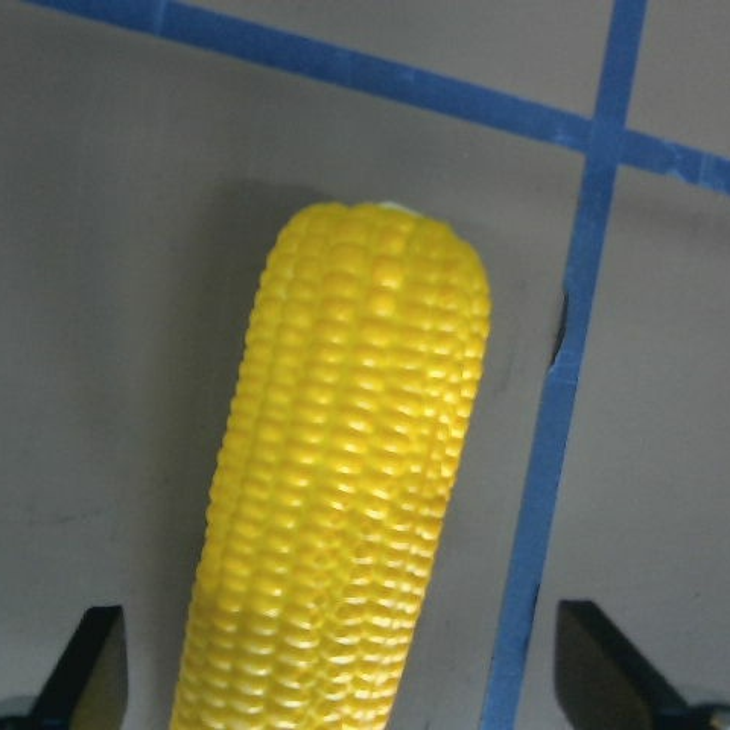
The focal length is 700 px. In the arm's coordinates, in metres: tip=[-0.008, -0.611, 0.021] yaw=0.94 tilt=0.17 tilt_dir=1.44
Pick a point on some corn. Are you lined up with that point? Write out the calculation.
Corn: at (361, 371)
Where the gripper would land: (333, 620)
Error right in the image ≈ 0.000 m
Error up in the image ≈ 0.057 m
Image right, in the arm's axes = (cos(yaw), sin(yaw)) = (cos(0.94), sin(0.94)) = (0.590, 0.808)
Image up, in the arm's axes = (-sin(yaw), cos(yaw)) = (-0.808, 0.590)
Move = error right × image right + error up × image up = 0.000 × (0.590, 0.808) + 0.057 × (-0.808, 0.590) = (-0.046, 0.034) m
New position = tip + move = (-0.008, -0.611) + (-0.046, 0.034) = (-0.054, -0.577) m
Distance to move = √((-0.046)² + 0.034²) = 0.057 m
Lined up (within 0.02 m)? 0.057 ≥ 0.02, so no
